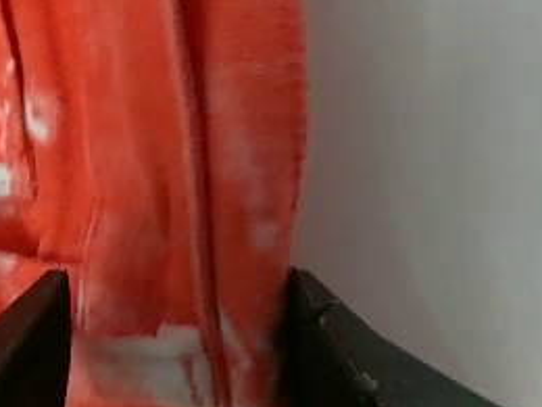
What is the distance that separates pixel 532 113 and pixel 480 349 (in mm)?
48

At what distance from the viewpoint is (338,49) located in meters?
0.177

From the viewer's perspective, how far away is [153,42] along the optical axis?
0.130 meters

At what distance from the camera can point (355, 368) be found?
0.101m

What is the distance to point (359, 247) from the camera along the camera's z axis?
0.176m

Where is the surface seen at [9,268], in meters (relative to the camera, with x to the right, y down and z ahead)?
(-0.058, 0.014, 0.176)

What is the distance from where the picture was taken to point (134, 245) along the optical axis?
135 mm

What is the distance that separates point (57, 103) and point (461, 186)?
3.37 inches

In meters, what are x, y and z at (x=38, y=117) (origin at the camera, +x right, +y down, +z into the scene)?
(-0.050, -0.018, 0.170)

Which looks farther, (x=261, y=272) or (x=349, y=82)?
(x=349, y=82)

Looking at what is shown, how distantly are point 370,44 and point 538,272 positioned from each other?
5.8cm

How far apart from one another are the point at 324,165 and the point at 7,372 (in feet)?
0.315

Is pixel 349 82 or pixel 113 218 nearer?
pixel 113 218

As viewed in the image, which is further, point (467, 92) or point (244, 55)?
point (467, 92)

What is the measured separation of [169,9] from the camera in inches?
5.04

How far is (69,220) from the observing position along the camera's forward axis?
0.553 ft

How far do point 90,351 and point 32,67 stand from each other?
65 mm

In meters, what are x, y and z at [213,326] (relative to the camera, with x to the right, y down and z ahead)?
(-0.010, 0.020, 0.134)

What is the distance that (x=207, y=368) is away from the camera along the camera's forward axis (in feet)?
0.445

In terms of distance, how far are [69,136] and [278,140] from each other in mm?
56

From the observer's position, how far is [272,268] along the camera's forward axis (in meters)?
0.134
